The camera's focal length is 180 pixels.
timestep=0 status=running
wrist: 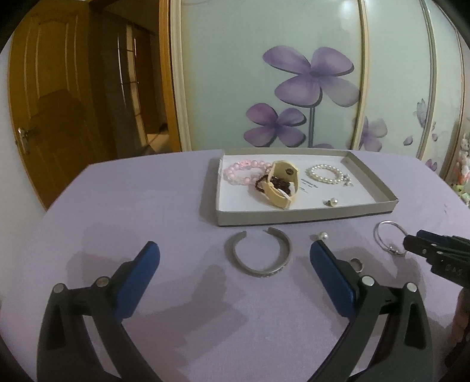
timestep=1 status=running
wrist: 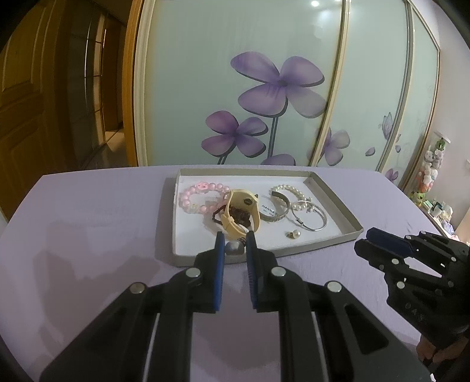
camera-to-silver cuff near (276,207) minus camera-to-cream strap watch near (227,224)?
80 mm

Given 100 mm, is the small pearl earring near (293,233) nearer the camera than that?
No

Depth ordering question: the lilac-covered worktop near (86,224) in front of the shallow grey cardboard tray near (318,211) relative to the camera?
Yes

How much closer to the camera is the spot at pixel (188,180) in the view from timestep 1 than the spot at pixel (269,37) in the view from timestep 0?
172 mm

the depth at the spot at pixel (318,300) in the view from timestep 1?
60 mm

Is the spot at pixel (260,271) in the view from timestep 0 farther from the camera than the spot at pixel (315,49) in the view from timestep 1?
No

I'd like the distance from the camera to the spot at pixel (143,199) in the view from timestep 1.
285 mm

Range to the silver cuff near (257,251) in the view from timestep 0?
196 mm

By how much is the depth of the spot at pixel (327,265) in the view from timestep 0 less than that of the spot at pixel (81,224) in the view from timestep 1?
129 mm

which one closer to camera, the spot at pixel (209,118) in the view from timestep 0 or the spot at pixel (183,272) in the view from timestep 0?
The spot at pixel (183,272) in the view from timestep 0

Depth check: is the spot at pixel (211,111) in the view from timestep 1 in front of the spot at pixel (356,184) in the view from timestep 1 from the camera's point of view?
No

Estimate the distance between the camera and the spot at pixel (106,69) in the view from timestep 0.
1237 mm

